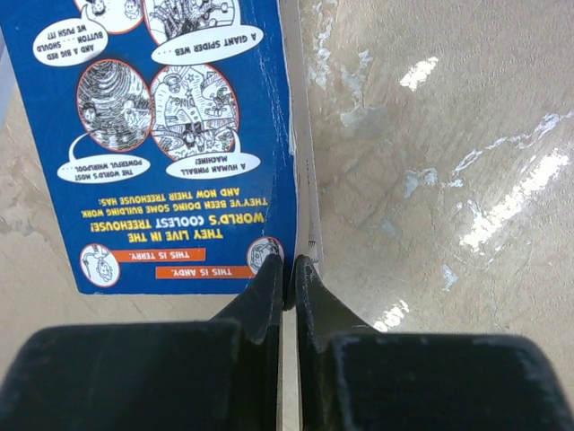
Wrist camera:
Which of the blue book @ x=170, y=135 and the spot at pixel x=438, y=320 is at the greater distance from the camera? -> spot at pixel x=438, y=320
Distance of the spot at pixel x=387, y=313 from the lens? In m, please. Digits only. -> 0.176
distance from camera to the spot at pixel x=282, y=236? In m, please. Digits only. -> 0.150
Check whether the distance from the camera to the spot at pixel x=291, y=154 is below 0.34 metres. Reply YES or NO. -> YES
How far away does the spot at pixel x=554, y=326 sit from the point where this was shot? In m, please. Digits only. -> 0.161
Check whether the distance from the camera to the spot at pixel x=552, y=297 is below 0.06 metres. Reply YES or NO. -> NO
